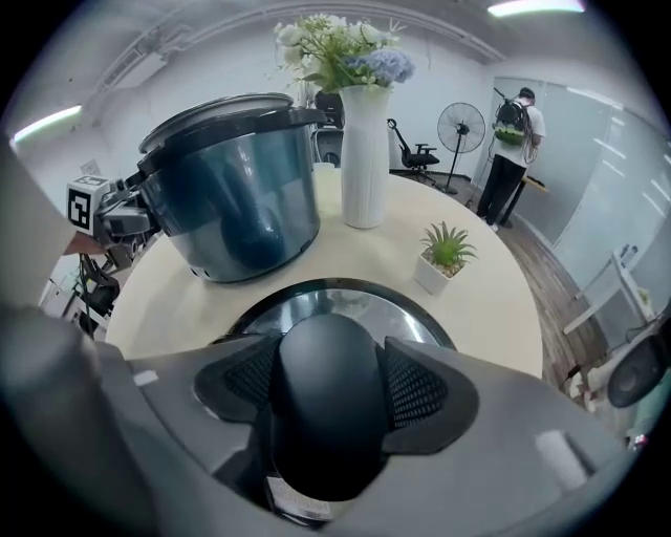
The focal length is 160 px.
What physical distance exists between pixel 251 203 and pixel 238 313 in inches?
5.58

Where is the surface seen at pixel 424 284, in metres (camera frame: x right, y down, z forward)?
(0.122, 0.029, 0.198)

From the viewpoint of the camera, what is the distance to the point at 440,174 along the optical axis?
285.9 cm

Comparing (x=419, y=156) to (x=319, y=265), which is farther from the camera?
(x=419, y=156)

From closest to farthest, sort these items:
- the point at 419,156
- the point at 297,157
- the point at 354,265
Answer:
1. the point at 297,157
2. the point at 354,265
3. the point at 419,156

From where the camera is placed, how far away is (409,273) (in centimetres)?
22.0

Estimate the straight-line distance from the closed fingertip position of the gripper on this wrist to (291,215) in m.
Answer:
0.152

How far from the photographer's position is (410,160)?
2210 millimetres

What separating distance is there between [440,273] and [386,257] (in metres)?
0.090

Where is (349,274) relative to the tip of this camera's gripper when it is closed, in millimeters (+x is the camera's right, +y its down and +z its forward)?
(29, -37, 121)

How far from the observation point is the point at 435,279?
18.0 centimetres

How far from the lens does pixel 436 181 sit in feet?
8.156

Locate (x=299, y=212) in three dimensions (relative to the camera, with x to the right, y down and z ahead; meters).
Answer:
(-0.047, -0.068, 0.204)

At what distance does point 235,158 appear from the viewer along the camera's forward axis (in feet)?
0.379

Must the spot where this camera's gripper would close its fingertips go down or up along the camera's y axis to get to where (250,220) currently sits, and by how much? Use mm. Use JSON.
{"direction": "up", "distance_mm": 100}

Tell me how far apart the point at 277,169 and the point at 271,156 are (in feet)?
0.050

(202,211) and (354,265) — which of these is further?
(354,265)

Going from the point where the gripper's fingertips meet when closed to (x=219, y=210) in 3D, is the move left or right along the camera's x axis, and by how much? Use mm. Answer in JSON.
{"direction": "left", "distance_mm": 110}

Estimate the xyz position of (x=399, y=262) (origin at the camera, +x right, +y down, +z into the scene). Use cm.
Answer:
(10.2, -0.1, 23.6)

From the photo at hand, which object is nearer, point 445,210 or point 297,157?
point 297,157

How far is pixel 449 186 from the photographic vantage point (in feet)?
7.707

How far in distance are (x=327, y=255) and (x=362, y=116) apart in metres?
0.212

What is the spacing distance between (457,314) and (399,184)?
18.16 inches

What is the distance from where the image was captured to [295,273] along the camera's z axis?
0.771ft

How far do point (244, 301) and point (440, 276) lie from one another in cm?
26.1

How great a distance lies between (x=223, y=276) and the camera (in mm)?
198

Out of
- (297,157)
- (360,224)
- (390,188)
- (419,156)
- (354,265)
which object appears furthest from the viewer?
(419,156)
